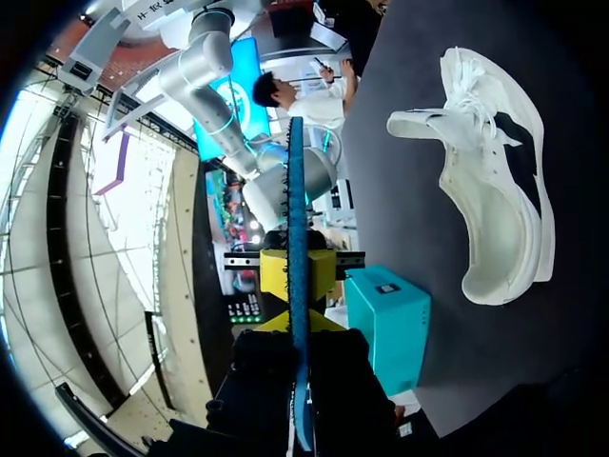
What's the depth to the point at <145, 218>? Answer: 4.06m
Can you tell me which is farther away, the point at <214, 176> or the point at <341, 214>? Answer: the point at <214, 176>
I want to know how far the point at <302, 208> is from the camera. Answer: 0.08m
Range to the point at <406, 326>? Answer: 0.36m
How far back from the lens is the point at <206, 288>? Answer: 5.49m
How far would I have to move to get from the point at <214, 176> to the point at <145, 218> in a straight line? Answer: 2.60m
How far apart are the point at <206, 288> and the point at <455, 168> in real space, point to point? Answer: 6.42m
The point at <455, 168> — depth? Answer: 0.14m
